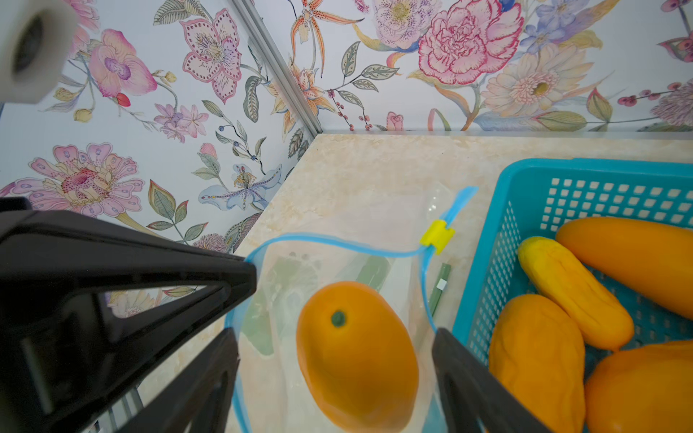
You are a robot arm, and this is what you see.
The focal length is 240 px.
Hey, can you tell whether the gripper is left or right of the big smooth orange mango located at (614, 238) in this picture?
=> Left.
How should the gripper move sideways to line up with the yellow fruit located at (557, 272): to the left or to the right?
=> Right.
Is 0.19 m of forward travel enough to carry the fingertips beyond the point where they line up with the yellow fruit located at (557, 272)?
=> Yep.
